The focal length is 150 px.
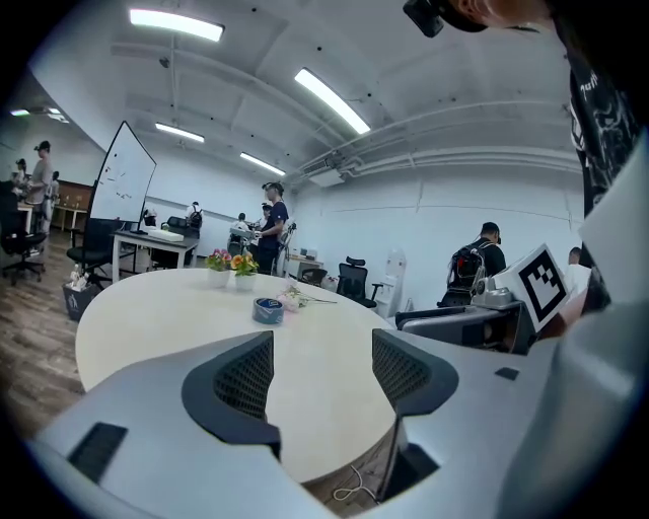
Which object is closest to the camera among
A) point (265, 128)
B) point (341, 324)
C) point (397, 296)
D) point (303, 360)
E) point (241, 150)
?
point (303, 360)

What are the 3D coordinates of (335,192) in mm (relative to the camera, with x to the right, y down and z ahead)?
(284, -1970, 4248)

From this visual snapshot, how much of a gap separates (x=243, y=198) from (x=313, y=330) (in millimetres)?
5420

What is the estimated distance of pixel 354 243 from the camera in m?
3.467

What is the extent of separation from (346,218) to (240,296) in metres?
3.560

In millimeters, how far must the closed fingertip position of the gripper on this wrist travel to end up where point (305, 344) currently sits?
281

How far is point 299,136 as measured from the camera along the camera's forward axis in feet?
10.111

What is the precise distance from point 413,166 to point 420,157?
20.2 cm

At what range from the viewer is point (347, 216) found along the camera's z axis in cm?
376.4

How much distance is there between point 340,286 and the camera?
2484 mm

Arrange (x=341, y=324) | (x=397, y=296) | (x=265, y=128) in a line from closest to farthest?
(x=341, y=324)
(x=397, y=296)
(x=265, y=128)

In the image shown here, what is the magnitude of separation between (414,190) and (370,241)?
1.369 metres

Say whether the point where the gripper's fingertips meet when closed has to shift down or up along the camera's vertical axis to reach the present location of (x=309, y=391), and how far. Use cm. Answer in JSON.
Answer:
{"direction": "down", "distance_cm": 15.9}

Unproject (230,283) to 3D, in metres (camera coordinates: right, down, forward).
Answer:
(-0.433, 0.109, 0.636)

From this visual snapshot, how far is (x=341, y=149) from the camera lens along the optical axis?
3.195m

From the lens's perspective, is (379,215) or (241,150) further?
(241,150)

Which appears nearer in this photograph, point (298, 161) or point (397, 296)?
point (397, 296)

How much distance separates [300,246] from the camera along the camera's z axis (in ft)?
16.407

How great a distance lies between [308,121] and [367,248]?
298.2 centimetres

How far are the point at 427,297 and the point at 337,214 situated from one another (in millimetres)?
2929

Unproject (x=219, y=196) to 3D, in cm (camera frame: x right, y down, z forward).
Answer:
(-329.0, -198.1, 403.3)

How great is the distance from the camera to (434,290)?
212.9cm

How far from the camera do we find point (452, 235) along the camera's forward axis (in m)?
2.038

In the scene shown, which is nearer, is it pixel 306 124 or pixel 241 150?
pixel 306 124

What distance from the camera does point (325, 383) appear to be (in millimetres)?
225

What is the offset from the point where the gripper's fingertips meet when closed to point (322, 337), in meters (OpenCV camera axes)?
(-0.014, 0.158, 0.283)

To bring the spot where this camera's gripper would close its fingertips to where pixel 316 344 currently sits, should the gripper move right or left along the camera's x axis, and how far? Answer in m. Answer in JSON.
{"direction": "left", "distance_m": 0.029}
